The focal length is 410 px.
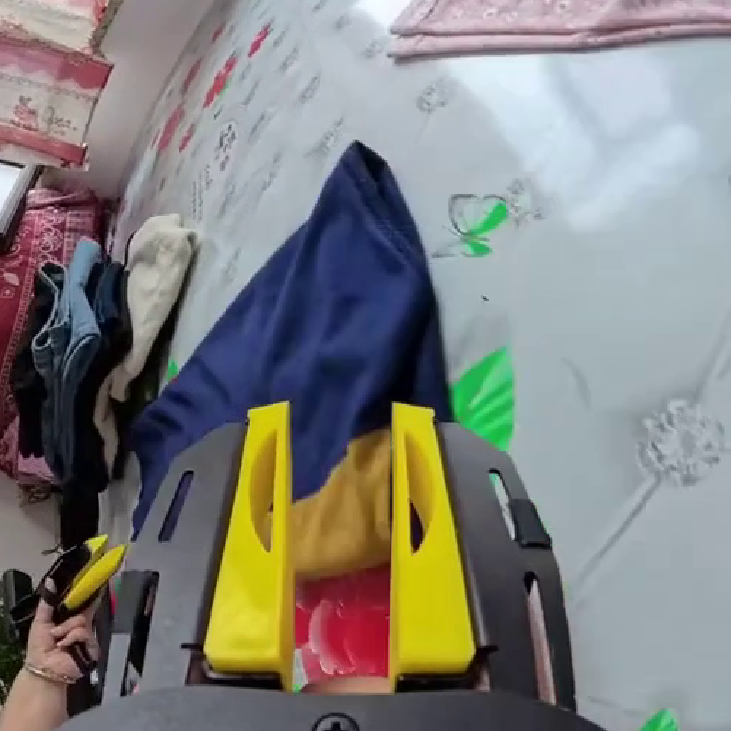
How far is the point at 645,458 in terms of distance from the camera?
0.15m

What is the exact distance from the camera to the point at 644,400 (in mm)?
154

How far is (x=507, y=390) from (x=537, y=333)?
0.107 ft

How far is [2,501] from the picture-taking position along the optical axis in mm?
1192

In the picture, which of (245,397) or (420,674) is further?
(245,397)

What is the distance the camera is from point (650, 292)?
0.16m

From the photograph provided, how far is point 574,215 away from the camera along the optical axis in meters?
0.20

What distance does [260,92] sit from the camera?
1.958ft

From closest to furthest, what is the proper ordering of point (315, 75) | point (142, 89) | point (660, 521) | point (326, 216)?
point (660, 521)
point (326, 216)
point (315, 75)
point (142, 89)

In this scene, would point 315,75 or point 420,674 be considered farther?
point 315,75

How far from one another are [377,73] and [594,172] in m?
0.27

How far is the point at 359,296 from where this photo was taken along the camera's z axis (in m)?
0.28

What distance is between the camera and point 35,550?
1.20 metres

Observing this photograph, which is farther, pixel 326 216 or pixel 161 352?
pixel 161 352

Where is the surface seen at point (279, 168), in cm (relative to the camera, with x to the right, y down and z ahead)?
(-9.8, -23.9, 46.0)

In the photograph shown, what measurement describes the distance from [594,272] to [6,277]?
5.774 ft

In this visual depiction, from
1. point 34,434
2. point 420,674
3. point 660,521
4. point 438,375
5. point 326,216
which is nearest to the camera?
point 420,674

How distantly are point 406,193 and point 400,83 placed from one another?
0.13 m

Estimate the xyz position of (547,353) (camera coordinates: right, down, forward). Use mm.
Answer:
(89, -7, 192)

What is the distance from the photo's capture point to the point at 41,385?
53.1cm

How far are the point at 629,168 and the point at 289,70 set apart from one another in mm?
540

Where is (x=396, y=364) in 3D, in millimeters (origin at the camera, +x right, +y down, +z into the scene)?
(18, -1, 235)

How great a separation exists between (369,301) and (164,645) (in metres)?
0.24
